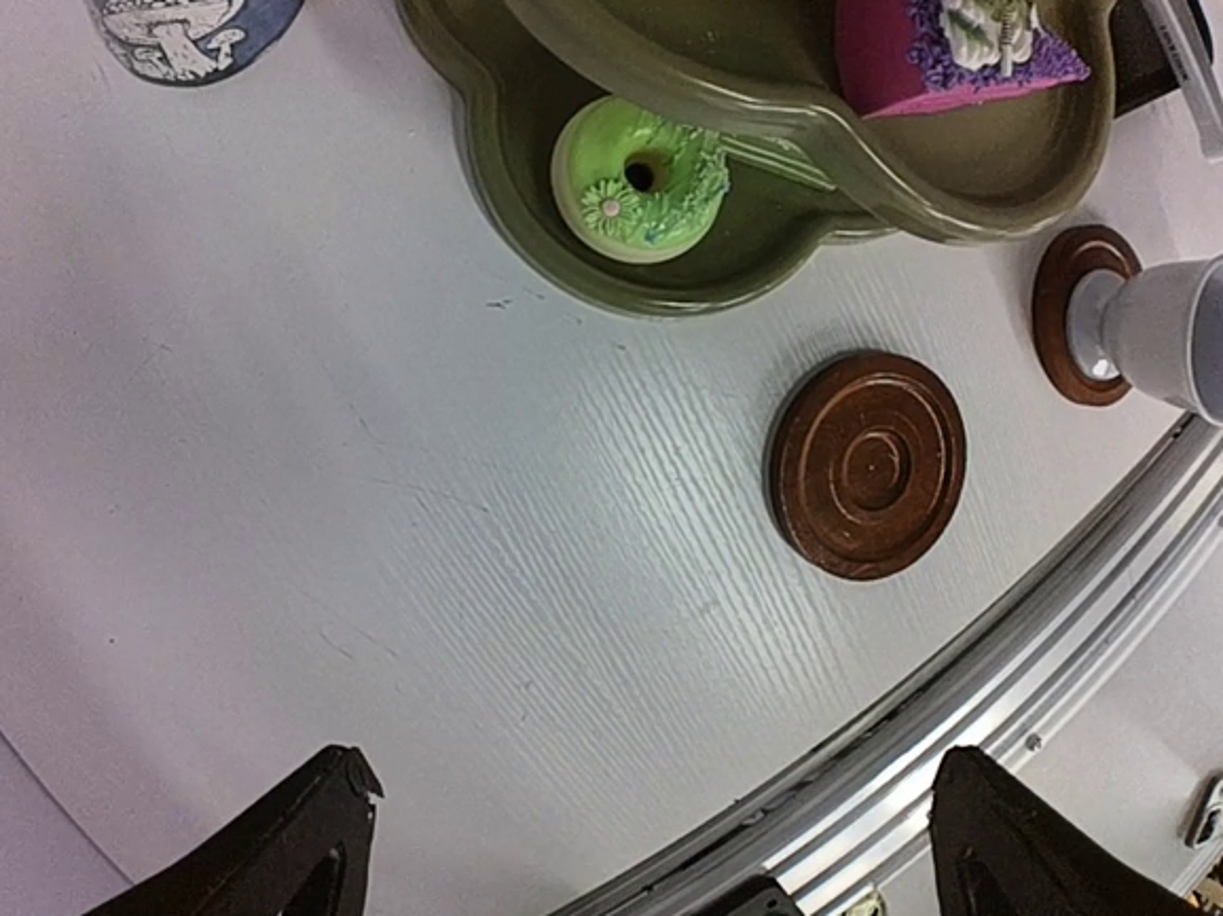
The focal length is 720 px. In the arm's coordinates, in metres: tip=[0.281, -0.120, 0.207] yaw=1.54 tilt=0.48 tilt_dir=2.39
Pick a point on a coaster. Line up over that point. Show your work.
Coaster: pixel (1056, 318)
Going straight down, the gripper lands at: (494, 510)
Gap right in the picture ≈ 0.298 m
Gap up in the picture ≈ 0.087 m
Picture right, in the arm's axes = (cos(yaw), sin(yaw)) = (cos(1.54), sin(1.54)) = (0.031, 1.000)
Picture up, in the arm's axes = (-sin(yaw), cos(yaw)) = (-1.000, 0.031)
Move = gap right × picture right + gap up × picture up = 0.298 × (0.031, 1.000) + 0.087 × (-1.000, 0.031) = (-0.078, 0.301) m
Target = tip + move = (0.281, -0.120) + (-0.078, 0.301) = (0.203, 0.181) m
Length of the move = √((-0.078)² + 0.301²) = 0.311 m
Already lined up (within 0.02 m)? 0.311 ≥ 0.02, so no
